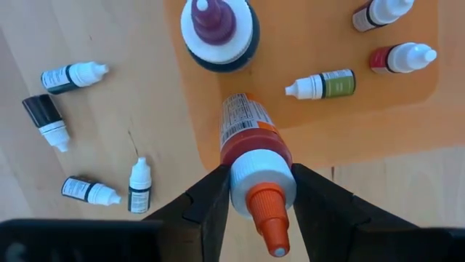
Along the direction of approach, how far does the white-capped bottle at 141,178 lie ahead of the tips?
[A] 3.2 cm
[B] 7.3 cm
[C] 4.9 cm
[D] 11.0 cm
B
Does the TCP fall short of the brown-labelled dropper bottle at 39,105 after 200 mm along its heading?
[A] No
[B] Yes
A
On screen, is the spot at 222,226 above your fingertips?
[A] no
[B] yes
A
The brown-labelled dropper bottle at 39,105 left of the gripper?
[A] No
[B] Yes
B
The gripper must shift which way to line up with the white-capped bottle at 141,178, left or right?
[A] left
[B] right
A
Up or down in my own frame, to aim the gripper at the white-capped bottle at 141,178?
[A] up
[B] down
B
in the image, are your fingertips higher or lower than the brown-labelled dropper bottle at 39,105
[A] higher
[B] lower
B
